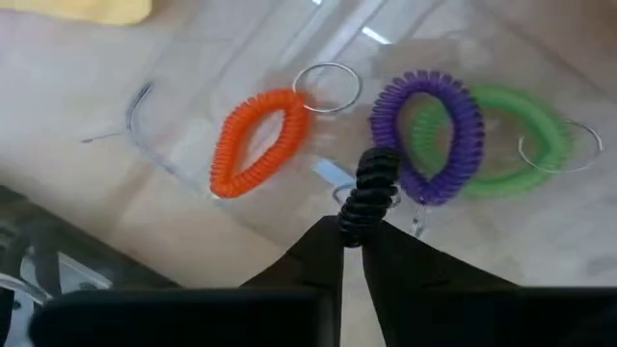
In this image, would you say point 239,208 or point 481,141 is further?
point 239,208

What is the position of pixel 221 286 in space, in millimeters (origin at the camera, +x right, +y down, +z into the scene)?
(-45, 54, 156)

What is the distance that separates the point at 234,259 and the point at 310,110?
81 millimetres

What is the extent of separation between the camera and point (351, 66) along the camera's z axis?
0.102 m

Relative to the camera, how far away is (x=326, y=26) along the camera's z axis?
99 millimetres

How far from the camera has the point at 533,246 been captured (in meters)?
0.114

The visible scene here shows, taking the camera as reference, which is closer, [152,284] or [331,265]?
[331,265]

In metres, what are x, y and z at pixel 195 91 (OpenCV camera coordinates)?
(-0.044, -0.033, 0.117)

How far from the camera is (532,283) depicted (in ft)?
0.392

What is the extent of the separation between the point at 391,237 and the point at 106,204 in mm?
140

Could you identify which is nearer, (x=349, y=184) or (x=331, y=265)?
(x=331, y=265)

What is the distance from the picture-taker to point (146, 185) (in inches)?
5.58

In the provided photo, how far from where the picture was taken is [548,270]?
116 mm

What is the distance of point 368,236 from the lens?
0.296 feet

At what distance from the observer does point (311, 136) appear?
0.377 ft

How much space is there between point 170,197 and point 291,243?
0.194 ft

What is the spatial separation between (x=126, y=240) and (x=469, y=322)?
163mm
